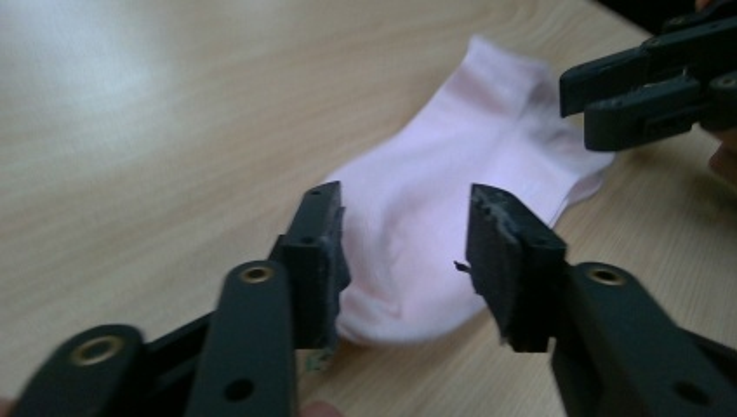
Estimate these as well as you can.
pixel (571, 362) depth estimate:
6.6 cm
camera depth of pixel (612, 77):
19.0 cm
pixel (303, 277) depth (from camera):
7.5 cm
